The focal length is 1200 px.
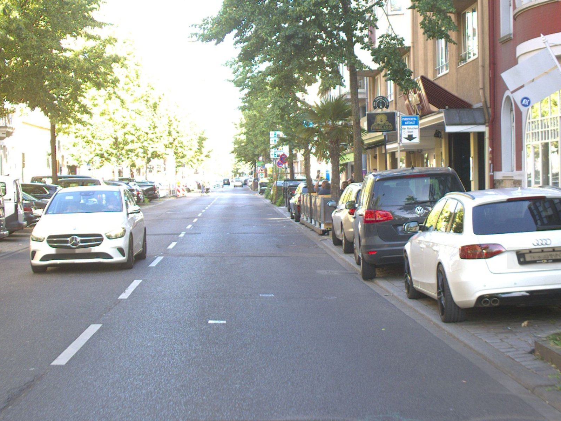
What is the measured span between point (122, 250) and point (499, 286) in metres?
10.5

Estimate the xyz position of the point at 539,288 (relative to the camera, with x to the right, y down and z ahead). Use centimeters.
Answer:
(260, 77, 1209)

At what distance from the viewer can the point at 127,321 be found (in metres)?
13.3

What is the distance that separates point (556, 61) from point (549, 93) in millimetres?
639

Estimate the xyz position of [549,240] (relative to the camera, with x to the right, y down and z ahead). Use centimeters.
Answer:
(271, 30, 1218)

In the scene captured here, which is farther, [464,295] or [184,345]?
[464,295]

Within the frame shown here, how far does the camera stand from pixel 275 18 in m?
29.6

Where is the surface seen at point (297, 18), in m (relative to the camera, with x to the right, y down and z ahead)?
(0.44, -4.87, 30.69)

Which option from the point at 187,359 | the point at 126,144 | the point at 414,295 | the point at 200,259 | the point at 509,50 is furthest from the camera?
the point at 126,144

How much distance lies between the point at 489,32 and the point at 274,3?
20.3ft

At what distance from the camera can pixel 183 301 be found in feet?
50.9

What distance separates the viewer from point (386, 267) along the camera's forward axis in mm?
18614

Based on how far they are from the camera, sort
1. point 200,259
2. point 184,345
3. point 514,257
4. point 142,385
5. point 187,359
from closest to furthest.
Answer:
point 142,385, point 187,359, point 184,345, point 514,257, point 200,259

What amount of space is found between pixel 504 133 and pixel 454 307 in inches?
809

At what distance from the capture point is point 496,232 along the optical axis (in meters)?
12.3

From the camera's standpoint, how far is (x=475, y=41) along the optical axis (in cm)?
3757

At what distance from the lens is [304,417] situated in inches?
311

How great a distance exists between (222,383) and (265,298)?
7.10 m

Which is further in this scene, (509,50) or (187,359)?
(509,50)

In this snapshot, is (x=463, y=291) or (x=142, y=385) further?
(x=463, y=291)

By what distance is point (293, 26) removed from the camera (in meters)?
33.9

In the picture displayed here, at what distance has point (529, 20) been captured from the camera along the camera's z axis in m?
27.3

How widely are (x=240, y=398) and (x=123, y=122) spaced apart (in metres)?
71.3
